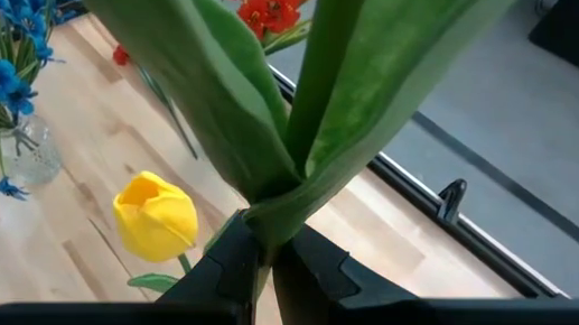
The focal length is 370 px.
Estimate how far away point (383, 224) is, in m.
0.50
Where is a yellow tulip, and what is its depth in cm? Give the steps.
Position in the image: (155, 212)
Edge pixels: (127, 248), (183, 191)
Size in the image = √((183 − 127)² + (248 − 191)²) = 80 px
Real size ≈ 3.1 cm
Depth = focal length × real size / size in the image = 370 × 3.1 / 80 = 14.3 cm
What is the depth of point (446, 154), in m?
1.66
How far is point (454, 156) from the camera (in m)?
1.66
